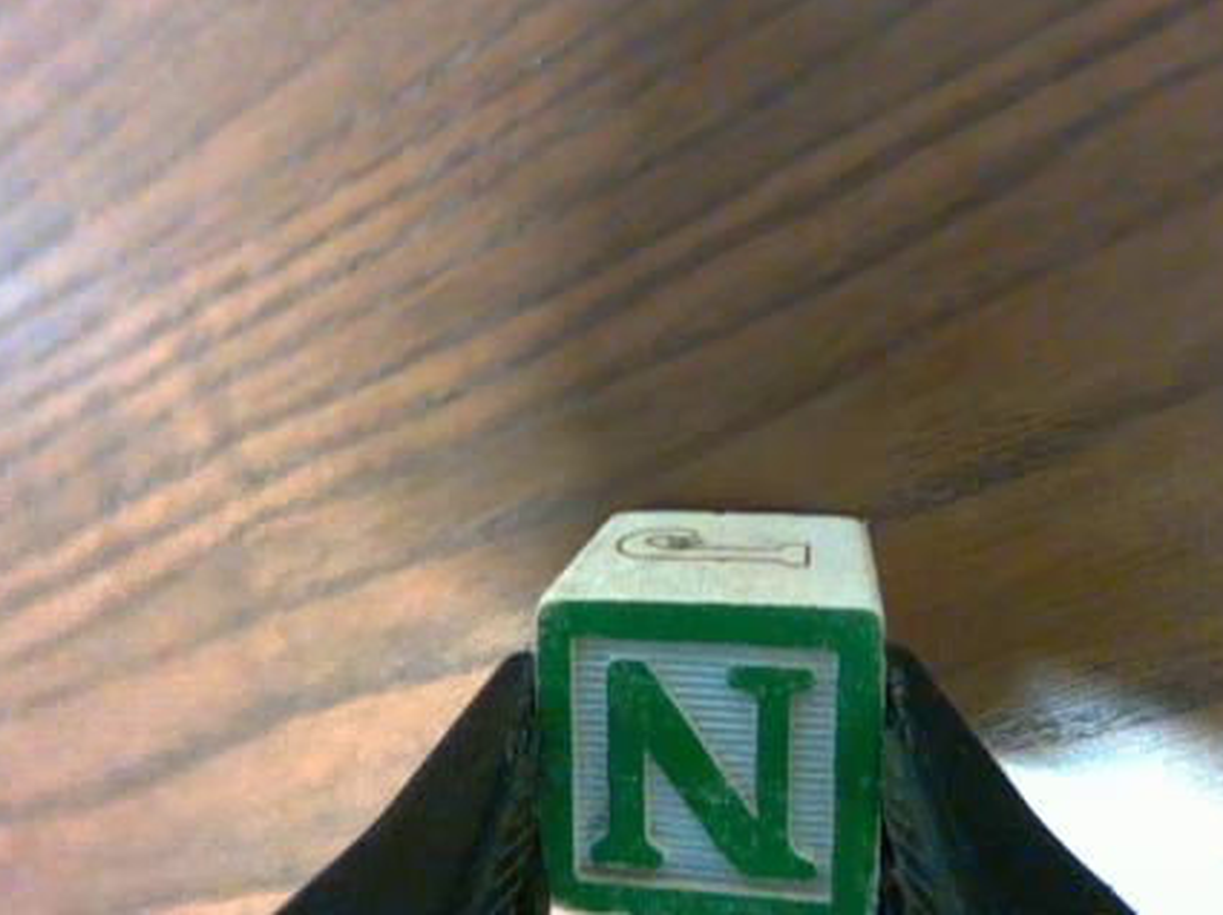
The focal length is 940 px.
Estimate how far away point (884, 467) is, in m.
0.106
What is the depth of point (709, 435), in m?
0.111
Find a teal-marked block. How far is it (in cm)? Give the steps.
Position in the image: (712, 611)
Opposite edges: (539, 713), (881, 713)
Size in pixels = 881 - 539 = 342 px
Actual size ≈ 2.9 cm
Depth = focal length * actual size / size in pixels = 940 * 2.9 / 342 = 8.0 cm
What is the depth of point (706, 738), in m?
0.078
